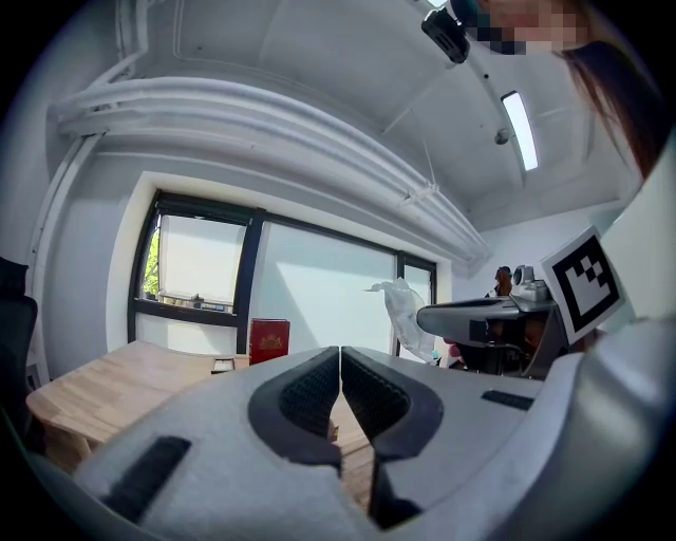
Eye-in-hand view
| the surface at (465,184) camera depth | 2.24 metres. |
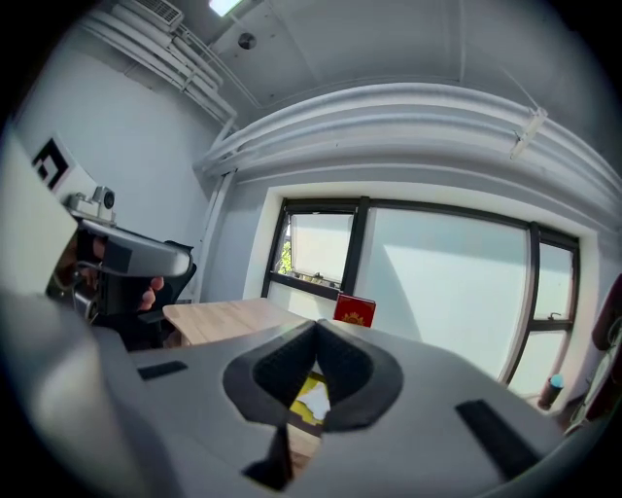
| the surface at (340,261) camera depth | 1.47 metres. |
